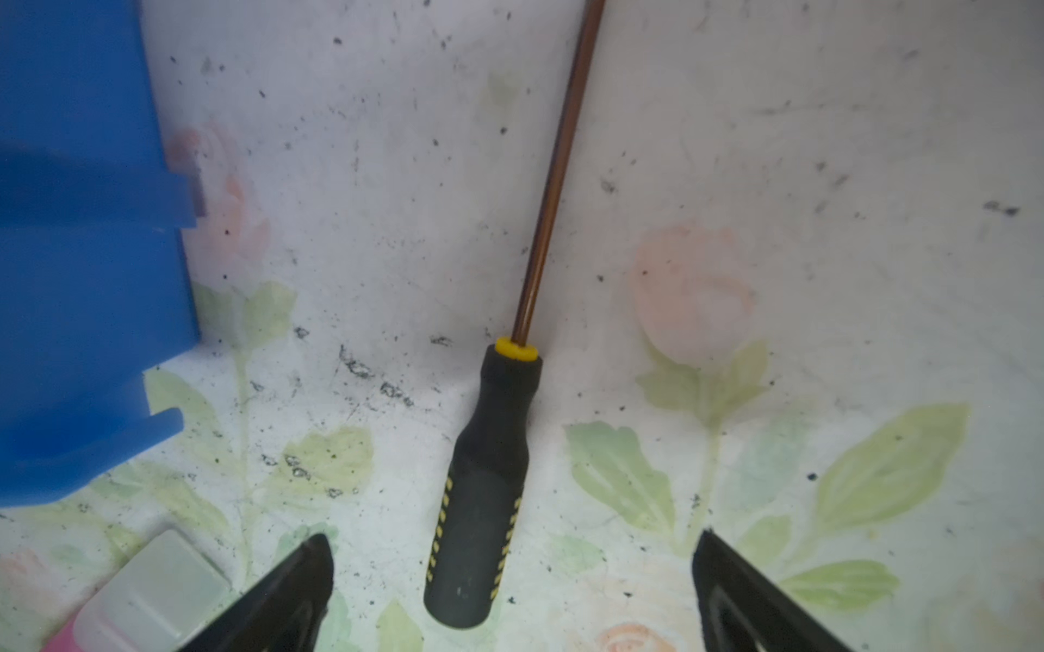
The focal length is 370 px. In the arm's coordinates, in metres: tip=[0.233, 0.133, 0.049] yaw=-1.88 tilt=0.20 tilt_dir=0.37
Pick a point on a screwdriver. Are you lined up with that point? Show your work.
Screwdriver: at (491, 451)
Spot straight below the gripper: (525, 483)
Offset right in the image ≈ -0.011 m
Offset up in the image ≈ 0.010 m
Image right, in the arm's axes = (cos(yaw), sin(yaw)) = (cos(-1.88), sin(-1.88)) = (-0.304, -0.953)
Image up, in the arm's axes = (-sin(yaw), cos(yaw)) = (0.953, -0.304)
Move = offset right * image right + offset up * image up = -0.011 * (-0.304, -0.953) + 0.010 * (0.953, -0.304) = (0.013, 0.007) m
Target = tip + move = (0.233, 0.133) + (0.013, 0.007) = (0.246, 0.140) m
Distance to move = sqrt(0.013^2 + 0.007^2) = 0.015 m
Lined up (within 0.02 m)? 0.015 < 0.02, so yes
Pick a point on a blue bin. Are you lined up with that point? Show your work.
Blue bin: at (95, 293)
Spot straight below the gripper: (525, 483)
Offset right in the image ≈ -0.120 m
Offset up in the image ≈ 0.056 m
Image right, in the arm's axes = (cos(yaw), sin(yaw)) = (cos(-1.88), sin(-1.88)) = (-0.304, -0.953)
Image up, in the arm's axes = (-sin(yaw), cos(yaw)) = (0.953, -0.304)
Move = offset right * image right + offset up * image up = -0.120 * (-0.304, -0.953) + 0.056 * (0.953, -0.304) = (0.090, 0.097) m
Target = tip + move = (0.233, 0.133) + (0.090, 0.097) = (0.323, 0.230) m
Distance to move = sqrt(0.090^2 + 0.097^2) = 0.132 m
Lined up (within 0.02 m)? 0.132 >= 0.02, so no
